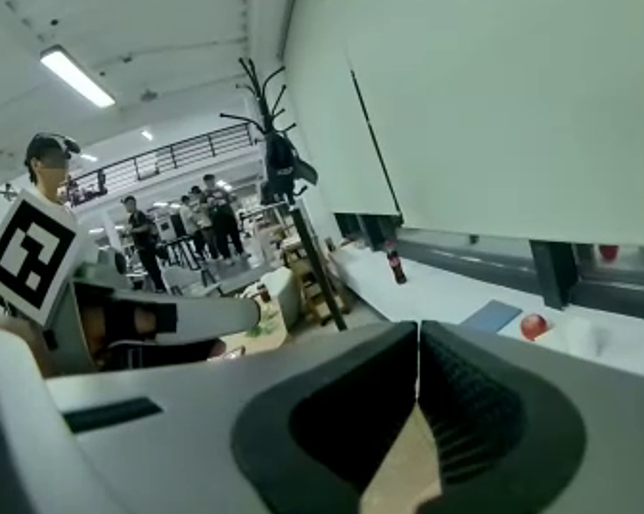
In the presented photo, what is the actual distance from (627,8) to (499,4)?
0.32m

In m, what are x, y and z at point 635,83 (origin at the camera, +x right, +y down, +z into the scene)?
(0.531, -0.284, 0.244)

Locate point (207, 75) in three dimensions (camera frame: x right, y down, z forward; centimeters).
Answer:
(-157.8, -213.1, 331.1)

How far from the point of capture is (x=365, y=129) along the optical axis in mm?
1459

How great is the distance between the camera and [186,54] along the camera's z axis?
8.924 feet

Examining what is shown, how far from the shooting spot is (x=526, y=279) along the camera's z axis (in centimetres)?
93.1

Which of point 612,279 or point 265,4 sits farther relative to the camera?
point 265,4

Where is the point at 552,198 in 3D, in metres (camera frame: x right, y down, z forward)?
(0.559, -0.122, 0.551)

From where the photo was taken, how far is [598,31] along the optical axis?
0.836 ft

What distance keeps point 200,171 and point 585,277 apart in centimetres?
621.5

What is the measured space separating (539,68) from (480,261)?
97.0cm

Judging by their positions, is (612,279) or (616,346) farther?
(612,279)

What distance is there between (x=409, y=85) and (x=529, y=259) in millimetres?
884

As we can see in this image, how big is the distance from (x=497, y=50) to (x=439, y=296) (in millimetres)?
1029

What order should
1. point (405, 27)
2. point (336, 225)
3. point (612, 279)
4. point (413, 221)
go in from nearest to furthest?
point (612, 279) < point (405, 27) < point (413, 221) < point (336, 225)

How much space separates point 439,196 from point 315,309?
165.7 centimetres

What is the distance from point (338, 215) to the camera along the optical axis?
3133mm

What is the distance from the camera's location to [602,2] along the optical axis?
0.710 ft

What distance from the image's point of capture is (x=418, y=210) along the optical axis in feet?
4.18

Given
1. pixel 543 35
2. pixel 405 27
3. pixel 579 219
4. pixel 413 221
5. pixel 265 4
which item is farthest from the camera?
pixel 265 4

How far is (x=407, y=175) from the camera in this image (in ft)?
4.05

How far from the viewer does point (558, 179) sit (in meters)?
0.51

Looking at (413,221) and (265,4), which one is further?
(265,4)
